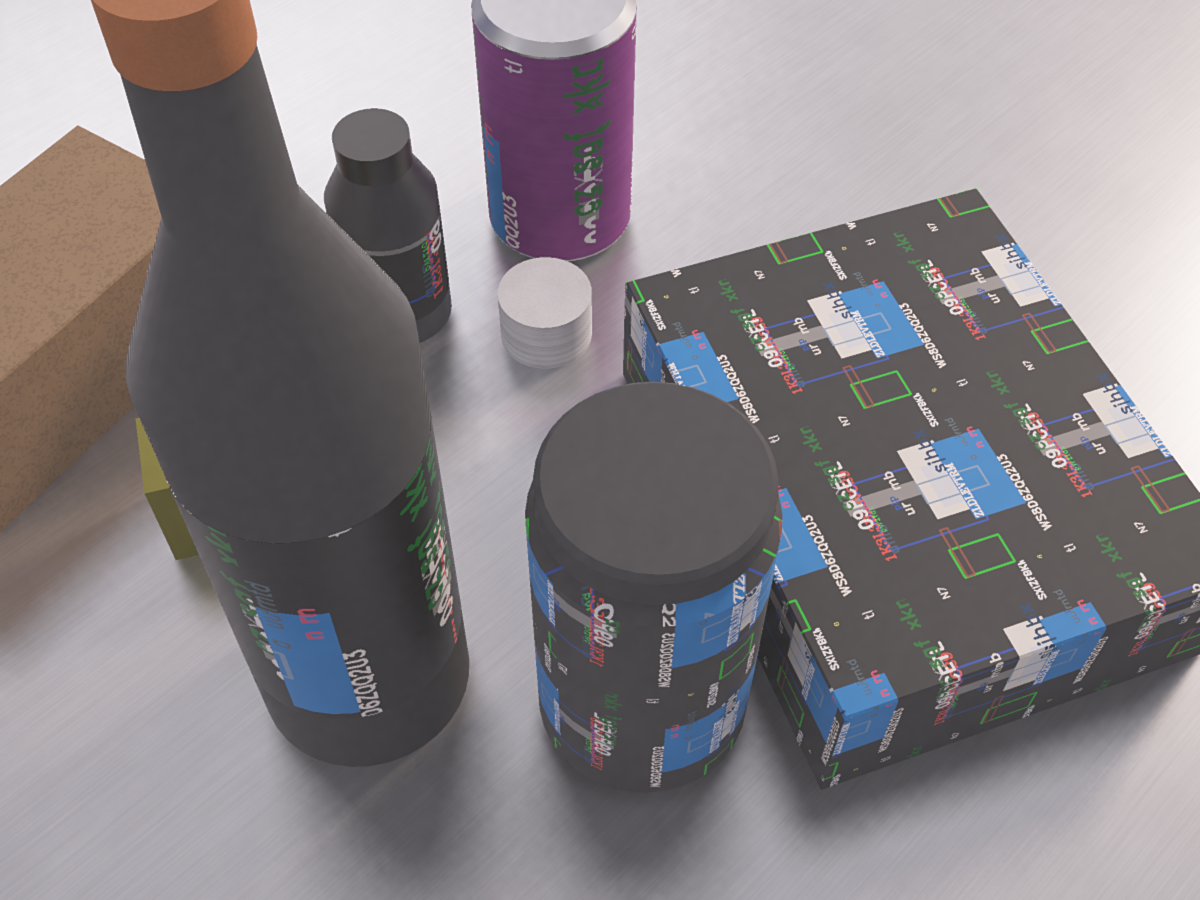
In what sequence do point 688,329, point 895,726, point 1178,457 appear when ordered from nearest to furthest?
point 895,726 < point 688,329 < point 1178,457

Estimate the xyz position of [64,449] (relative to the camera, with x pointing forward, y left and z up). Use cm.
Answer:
(56.5, 21.5, 0.0)

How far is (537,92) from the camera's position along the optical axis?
21.93 inches

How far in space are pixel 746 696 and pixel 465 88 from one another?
373 mm

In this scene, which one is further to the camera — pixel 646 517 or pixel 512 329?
pixel 512 329

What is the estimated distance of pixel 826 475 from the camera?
50.0 centimetres

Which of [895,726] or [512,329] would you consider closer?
[895,726]

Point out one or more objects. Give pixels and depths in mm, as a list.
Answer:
- bottle [391, 210]: 551 mm

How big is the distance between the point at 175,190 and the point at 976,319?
1.103 ft

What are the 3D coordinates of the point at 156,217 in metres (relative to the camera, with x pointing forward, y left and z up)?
(0.565, 0.178, 0.093)

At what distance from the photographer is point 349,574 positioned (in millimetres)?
397

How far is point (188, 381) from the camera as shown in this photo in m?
0.339

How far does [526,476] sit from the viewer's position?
57.2cm

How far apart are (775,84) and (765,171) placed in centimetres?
6.4

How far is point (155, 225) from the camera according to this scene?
1.845 feet

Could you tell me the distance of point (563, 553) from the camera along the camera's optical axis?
38.6 centimetres

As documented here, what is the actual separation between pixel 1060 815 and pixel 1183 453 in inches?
6.85

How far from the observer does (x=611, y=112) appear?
57.7cm
